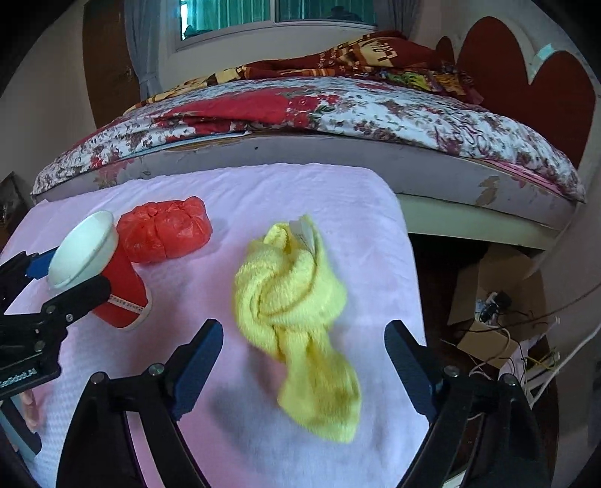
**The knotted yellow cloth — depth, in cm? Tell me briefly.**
10.8 centimeters from the camera.

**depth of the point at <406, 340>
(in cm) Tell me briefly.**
About 8.9 centimeters.

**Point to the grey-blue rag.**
I can't spot any grey-blue rag.

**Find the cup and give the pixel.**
<120, 285>

